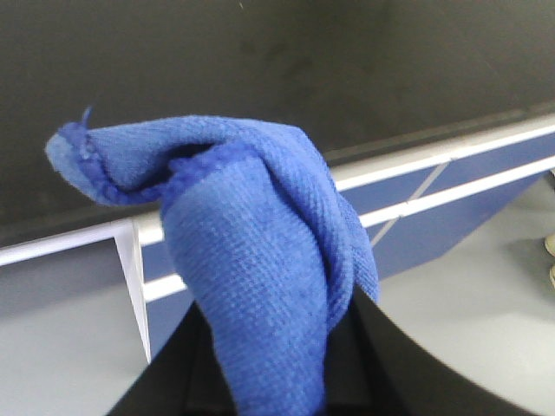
In the real scene, point x=545, y=368 and point x=434, y=129 are separated by 112.0 cm, point to point.
Measured from the camera, point x=545, y=368 sits behind point x=97, y=334 by 20.7 cm.
The depth of point x=434, y=129 is 46.1 cm.
The depth gap between point x=95, y=29 and the farther point x=345, y=50 is 7.6 cm.
The camera sees point x=330, y=330 at a depth of 9.4 cm.
The distance between the lens and point x=42, y=48 is 38.7 cm.
Measured in 3D, the distance from point x=97, y=334 to point x=330, y=330 is 106.2 cm.
